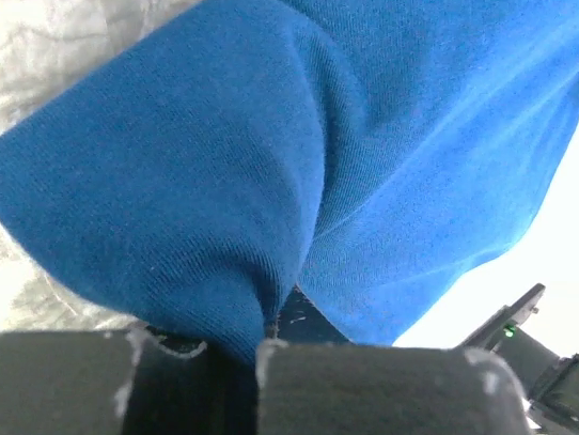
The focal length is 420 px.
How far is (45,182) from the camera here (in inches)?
3.33

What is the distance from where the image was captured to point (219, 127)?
0.315 ft

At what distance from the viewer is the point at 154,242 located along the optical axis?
0.084 m

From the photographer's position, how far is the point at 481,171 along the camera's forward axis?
20.3cm

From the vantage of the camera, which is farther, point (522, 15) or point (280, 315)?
point (522, 15)

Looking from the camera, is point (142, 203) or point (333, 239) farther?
point (333, 239)

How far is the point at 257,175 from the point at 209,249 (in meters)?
0.022

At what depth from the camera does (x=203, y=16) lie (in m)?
0.097

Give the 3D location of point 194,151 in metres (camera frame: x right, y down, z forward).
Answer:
(-0.021, -0.015, 0.094)

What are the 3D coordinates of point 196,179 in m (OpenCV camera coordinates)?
(-0.021, -0.009, 0.092)

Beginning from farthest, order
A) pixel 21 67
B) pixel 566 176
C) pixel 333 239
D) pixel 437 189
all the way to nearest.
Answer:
pixel 566 176
pixel 437 189
pixel 333 239
pixel 21 67

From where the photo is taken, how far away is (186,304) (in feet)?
0.263

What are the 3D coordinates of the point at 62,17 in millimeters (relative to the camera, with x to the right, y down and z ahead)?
(-48, -42, 85)

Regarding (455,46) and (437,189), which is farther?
(437,189)

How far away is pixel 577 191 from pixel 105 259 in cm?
47.1

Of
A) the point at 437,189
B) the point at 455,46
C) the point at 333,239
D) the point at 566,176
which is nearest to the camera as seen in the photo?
the point at 455,46

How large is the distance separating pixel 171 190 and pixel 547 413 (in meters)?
0.486

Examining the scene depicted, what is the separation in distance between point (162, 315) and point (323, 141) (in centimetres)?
6.6

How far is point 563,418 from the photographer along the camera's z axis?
418 millimetres

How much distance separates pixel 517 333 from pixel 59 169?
1.686ft

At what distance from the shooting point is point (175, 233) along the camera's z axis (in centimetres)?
8.5

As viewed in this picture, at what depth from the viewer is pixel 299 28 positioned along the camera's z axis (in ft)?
0.352

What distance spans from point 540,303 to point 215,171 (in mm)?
583
